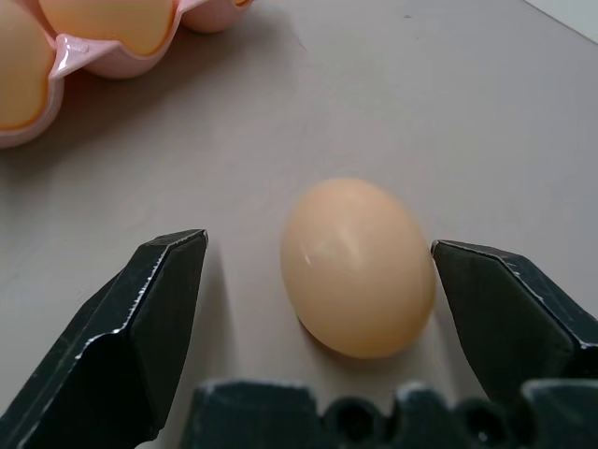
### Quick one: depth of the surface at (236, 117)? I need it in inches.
5.6 in.

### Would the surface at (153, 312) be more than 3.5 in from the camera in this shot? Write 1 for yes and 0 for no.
0

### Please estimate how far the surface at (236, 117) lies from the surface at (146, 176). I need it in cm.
4.1 cm.

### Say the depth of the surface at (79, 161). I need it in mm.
123 mm.

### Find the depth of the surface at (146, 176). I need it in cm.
12.3 cm.

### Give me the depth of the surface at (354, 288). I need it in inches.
3.3 in.

